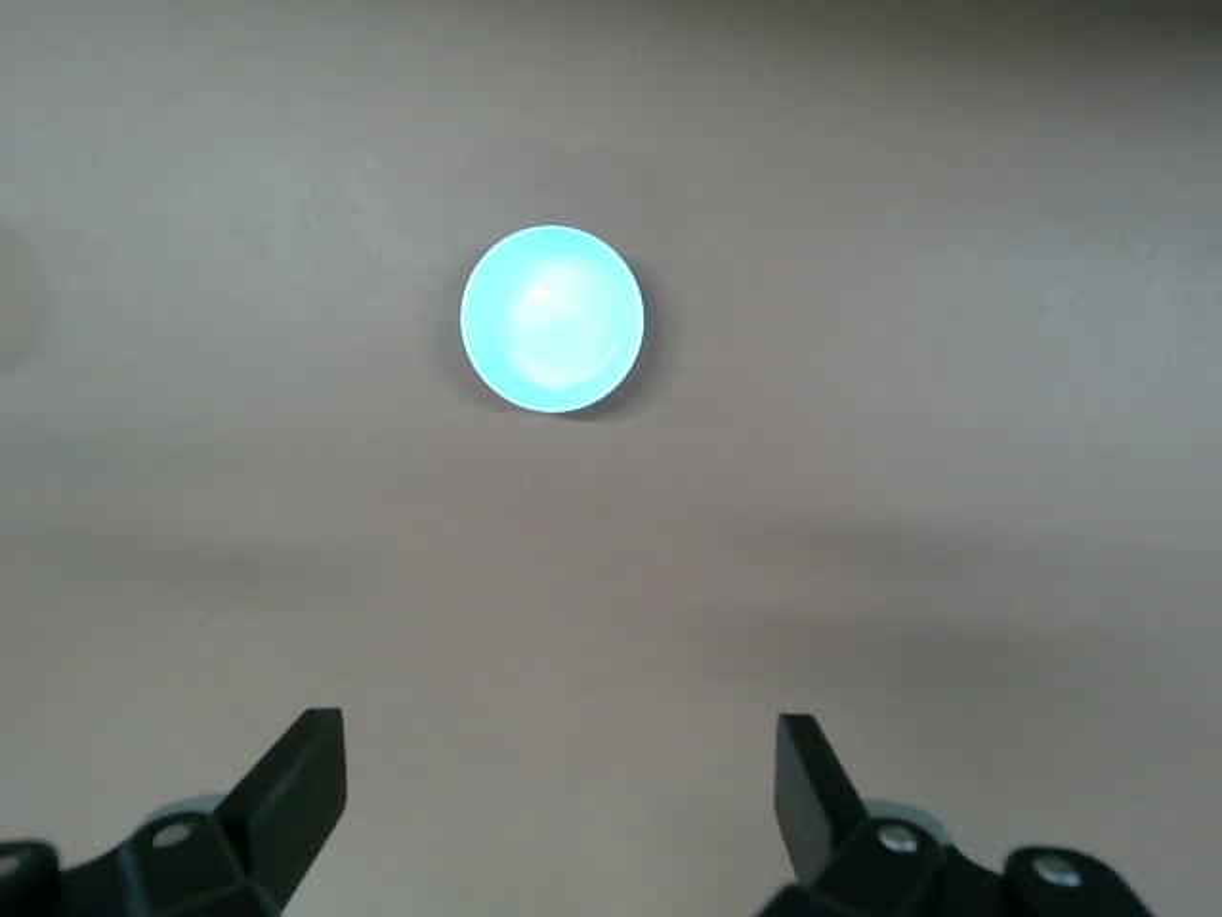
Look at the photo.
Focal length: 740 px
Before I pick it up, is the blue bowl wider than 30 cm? No.
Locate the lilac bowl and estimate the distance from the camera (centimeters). I can't see the lilac bowl here.
